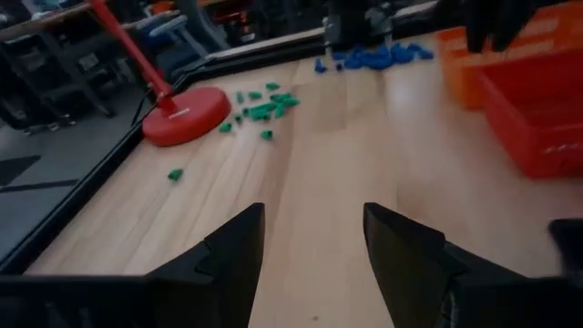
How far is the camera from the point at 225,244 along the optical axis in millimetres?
71

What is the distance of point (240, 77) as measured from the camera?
59.5 centimetres

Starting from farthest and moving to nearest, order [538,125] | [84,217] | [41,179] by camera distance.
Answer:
[41,179]
[84,217]
[538,125]

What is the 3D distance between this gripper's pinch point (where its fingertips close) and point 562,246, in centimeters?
13.7

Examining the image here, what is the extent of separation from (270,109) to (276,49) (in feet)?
0.821

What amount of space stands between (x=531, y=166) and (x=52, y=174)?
318.0 centimetres

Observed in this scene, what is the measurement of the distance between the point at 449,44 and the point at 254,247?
398mm

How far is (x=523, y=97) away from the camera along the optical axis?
0.290 m

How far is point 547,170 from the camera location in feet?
0.736

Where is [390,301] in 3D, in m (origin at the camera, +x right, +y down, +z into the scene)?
(0.028, 0.039, 0.085)

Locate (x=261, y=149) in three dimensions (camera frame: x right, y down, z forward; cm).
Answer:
(-4.0, -2.1, 37.3)

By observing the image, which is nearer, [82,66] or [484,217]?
[484,217]

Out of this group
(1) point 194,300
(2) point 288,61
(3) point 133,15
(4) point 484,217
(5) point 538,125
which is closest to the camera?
(1) point 194,300

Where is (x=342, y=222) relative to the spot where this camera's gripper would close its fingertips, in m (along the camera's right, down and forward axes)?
(0.032, 0.030, 0.146)

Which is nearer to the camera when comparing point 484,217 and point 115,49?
point 484,217

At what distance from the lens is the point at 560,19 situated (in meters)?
0.341

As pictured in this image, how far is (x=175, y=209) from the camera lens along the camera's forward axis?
32.8cm

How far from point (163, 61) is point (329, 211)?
7.511 feet

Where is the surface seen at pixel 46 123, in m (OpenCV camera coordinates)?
(-2.821, -0.494, 3.339)

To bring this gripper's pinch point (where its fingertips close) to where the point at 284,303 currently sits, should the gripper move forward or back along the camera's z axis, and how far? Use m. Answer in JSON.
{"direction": "forward", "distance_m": 0.104}

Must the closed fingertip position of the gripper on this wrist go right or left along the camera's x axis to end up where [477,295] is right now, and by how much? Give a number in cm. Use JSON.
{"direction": "right", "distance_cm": 2.3}

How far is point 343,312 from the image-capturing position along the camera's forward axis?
0.652ft

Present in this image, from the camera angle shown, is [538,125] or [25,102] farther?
[25,102]

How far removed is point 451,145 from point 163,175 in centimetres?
34.5

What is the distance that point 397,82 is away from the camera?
1.358 ft

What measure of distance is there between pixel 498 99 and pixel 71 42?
4.077 meters

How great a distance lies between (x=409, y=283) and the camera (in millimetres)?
75
